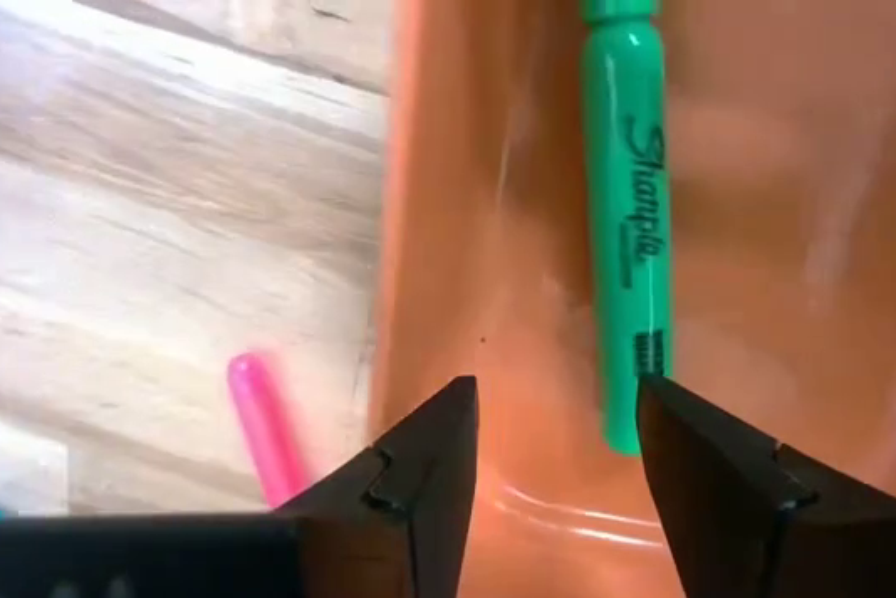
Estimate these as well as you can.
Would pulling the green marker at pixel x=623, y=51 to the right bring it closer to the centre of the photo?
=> No.
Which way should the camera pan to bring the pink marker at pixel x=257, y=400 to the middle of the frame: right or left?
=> Left.
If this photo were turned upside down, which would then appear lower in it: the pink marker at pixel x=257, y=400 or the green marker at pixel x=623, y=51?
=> The green marker.
